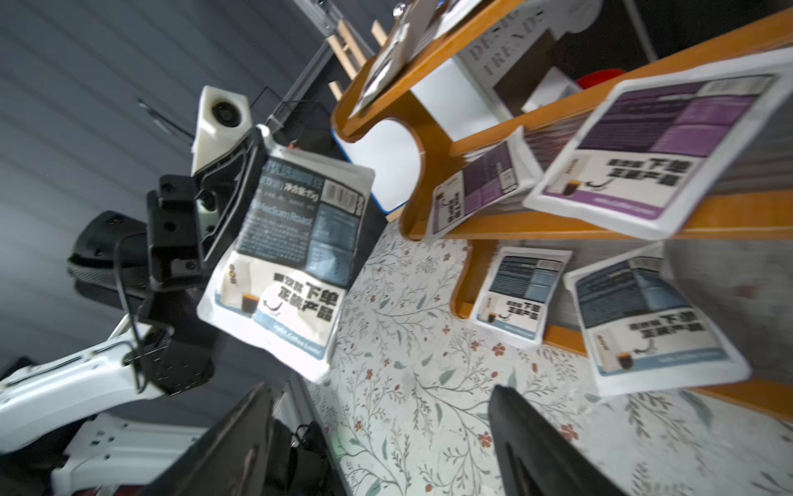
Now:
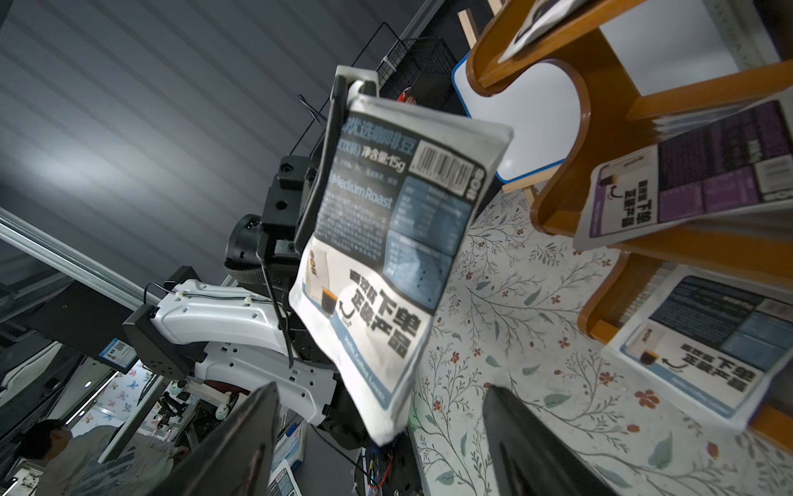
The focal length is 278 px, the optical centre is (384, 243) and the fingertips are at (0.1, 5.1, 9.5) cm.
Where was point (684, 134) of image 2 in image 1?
[473, 162]
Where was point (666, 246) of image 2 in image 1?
[479, 230]
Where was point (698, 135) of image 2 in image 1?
[478, 162]
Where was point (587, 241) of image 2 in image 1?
[432, 237]
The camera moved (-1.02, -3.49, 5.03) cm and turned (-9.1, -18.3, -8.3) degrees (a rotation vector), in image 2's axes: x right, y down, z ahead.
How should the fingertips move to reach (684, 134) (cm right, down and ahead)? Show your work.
In image 1: (473, 162)
Lens distortion: small, but non-square pixels can throw off triangulation
Estimated depth ~ 19.6 cm
Right of the camera ~ 21.3 cm
Down from the camera ~ -7.1 cm
From the fingertips = (right, down, depth) - fingertips = (21.3, -7.1, 19.6) - (0.1, 5.1, 9.5) = (21.2, -12.2, 10.1) cm
Between the fingers? no
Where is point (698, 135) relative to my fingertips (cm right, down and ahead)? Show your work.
In image 1: (478, 162)
Lens distortion: small
With the camera's turn undone = (478, 162) rotated by (9.1, 18.3, 8.3) degrees = (623, 115)
Shift in x = 623 - 698 = -75 px
Pixels from centre = 623 - 384 = 239 px
Depth = (focal length * move right - pixels from centre * move ahead) / shift = (278 * (-1.02) - 239 * 5.03) / (-75) = (-283.56 - 1202.17) / (-75) = -1485.73 / (-75) = 19.8 cm
Right of the camera ~ 22.5 cm
Down from the camera ~ -7.1 cm
From the fingertips = (right, down, depth) - fingertips = (22.5, -7.1, 19.8) - (0.1, 5.1, 9.5) = (22.4, -12.2, 10.3) cm
Between the fingers? no
